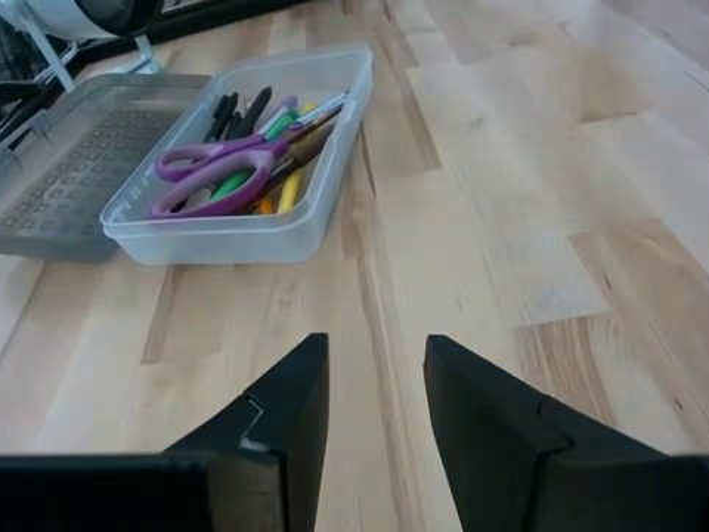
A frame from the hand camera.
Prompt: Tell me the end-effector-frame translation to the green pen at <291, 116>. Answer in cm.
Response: 4.2 cm to the left, 4.2 cm up, 27.5 cm forward

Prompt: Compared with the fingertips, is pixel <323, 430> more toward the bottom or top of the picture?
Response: Bottom

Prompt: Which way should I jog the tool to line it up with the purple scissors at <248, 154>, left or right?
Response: Left

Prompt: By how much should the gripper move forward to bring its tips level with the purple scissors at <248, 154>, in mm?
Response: 214 mm

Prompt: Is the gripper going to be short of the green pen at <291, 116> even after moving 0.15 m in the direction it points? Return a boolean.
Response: True

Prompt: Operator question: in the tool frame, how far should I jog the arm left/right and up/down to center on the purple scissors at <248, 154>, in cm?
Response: 6.5 cm to the left, 2.1 cm up

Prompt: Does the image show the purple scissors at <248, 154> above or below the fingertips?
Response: Above

